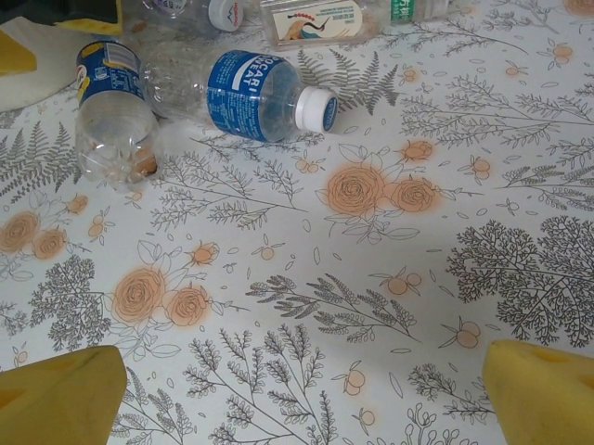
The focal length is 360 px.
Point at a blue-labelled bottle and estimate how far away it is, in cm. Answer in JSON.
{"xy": [252, 95], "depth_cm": 24.9}
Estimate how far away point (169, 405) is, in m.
0.22
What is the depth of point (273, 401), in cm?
20.7
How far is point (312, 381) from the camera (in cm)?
20.8
